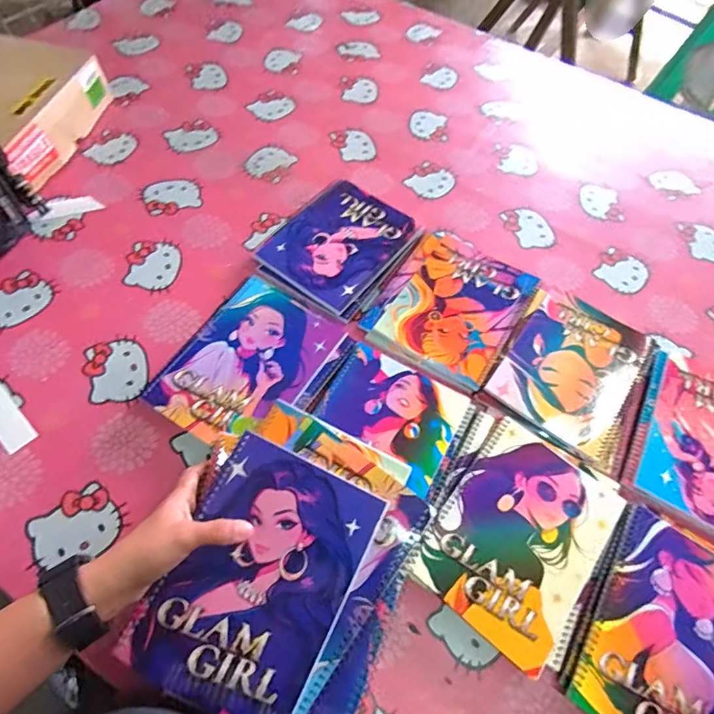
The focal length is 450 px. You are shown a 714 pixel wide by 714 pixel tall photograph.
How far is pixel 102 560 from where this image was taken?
0.348 m

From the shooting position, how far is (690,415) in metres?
0.525

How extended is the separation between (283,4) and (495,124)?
0.541m

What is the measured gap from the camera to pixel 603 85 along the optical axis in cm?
92.3

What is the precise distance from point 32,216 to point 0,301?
0.142 meters

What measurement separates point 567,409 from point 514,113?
607 mm

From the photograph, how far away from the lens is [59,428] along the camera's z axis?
489mm

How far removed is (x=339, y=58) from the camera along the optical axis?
87.9 centimetres

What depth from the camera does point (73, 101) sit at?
2.194 ft

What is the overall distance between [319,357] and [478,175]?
17.17 inches

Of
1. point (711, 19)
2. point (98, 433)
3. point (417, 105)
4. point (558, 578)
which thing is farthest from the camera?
point (711, 19)

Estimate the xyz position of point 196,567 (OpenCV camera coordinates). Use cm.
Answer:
(-13.5, 17.7, 37.5)

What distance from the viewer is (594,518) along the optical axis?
0.457 m

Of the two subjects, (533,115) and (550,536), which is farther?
(533,115)

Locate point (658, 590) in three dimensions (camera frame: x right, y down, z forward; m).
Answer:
(0.291, 0.226, 0.432)

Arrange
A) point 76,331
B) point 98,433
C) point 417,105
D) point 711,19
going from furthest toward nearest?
point 711,19, point 417,105, point 76,331, point 98,433

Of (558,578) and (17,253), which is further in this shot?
(17,253)

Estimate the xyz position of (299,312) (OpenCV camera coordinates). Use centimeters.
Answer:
(-7.2, -5.7, 56.5)

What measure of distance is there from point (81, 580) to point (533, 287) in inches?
22.79

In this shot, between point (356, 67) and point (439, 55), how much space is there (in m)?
0.176

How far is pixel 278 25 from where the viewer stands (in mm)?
918

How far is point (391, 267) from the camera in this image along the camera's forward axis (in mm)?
608
